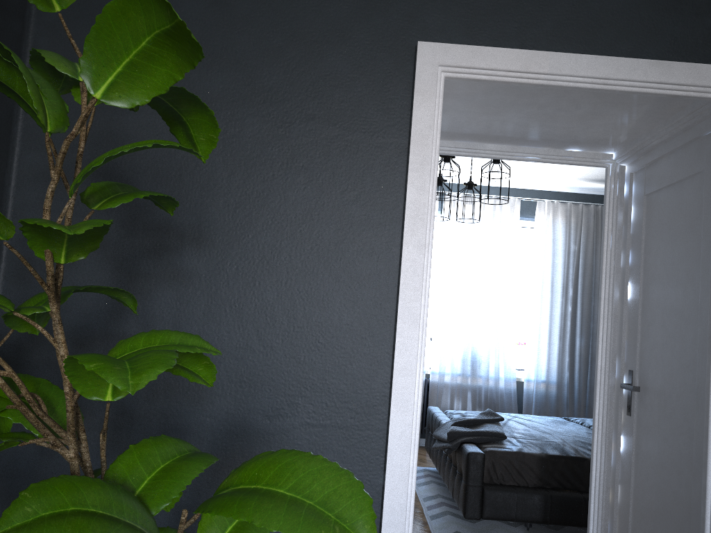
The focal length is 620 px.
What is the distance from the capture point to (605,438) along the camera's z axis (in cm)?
296

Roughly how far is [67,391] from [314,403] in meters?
1.14

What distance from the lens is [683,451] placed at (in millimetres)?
2379

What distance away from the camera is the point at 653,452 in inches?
103

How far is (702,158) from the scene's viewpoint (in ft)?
7.86

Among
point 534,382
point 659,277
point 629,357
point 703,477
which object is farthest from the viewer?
point 534,382

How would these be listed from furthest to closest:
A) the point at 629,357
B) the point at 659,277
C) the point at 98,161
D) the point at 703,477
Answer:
the point at 629,357
the point at 659,277
the point at 703,477
the point at 98,161

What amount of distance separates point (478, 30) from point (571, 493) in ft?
9.44

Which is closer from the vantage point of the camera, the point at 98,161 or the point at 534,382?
the point at 98,161

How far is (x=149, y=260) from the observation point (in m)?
2.10

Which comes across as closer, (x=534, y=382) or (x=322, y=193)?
(x=322, y=193)

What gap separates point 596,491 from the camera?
296 centimetres

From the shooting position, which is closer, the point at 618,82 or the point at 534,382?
the point at 618,82

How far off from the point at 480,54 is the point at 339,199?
0.70 meters

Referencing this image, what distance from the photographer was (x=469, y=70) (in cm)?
213

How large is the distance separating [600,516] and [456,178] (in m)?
4.60

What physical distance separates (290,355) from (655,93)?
61.4 inches

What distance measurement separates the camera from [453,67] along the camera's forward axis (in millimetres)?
2134

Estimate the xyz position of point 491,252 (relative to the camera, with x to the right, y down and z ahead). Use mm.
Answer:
(1467, -253, 6652)

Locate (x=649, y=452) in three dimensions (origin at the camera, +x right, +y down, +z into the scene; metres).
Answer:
(1.26, 0.76, 2.64)

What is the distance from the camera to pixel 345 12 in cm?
217

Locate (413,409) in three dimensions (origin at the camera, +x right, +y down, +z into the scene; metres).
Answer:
(0.19, 0.44, 2.04)

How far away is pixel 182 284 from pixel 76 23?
100cm
